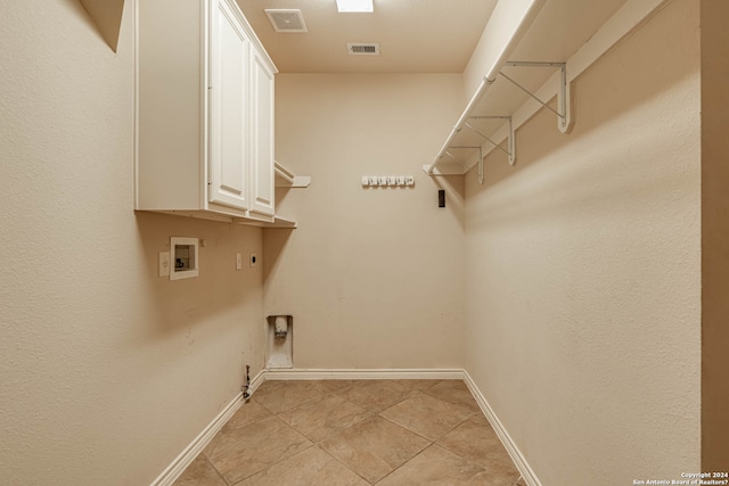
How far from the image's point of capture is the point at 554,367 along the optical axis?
1270 mm

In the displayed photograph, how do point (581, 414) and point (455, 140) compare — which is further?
point (455, 140)

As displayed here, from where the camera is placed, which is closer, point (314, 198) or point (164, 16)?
point (164, 16)

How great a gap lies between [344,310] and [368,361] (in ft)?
1.63

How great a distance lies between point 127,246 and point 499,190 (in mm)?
1958

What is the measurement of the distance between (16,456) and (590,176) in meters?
1.95

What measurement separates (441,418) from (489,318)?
0.75 metres

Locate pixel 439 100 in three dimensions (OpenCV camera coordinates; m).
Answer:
(0.66, -1.26, 2.71)

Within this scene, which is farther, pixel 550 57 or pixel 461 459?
pixel 461 459

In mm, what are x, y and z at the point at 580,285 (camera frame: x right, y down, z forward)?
(774, 151, 1101)

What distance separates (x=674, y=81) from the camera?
74cm

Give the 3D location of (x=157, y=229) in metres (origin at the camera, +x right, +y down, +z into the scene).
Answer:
(-0.96, -0.06, 1.42)

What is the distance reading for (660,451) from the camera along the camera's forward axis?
0.78 metres

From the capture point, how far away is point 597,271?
1.01m

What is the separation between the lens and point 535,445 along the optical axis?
1.42 meters

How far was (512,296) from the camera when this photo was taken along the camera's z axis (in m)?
1.71

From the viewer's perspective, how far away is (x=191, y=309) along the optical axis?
168 centimetres

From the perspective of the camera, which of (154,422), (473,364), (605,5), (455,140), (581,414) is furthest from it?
(473,364)

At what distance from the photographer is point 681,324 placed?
723mm

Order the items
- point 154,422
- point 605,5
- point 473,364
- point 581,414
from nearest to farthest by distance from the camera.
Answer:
point 605,5
point 581,414
point 154,422
point 473,364

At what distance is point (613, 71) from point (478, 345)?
74.0 inches

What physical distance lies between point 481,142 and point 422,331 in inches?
63.3

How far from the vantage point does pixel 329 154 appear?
2715 mm
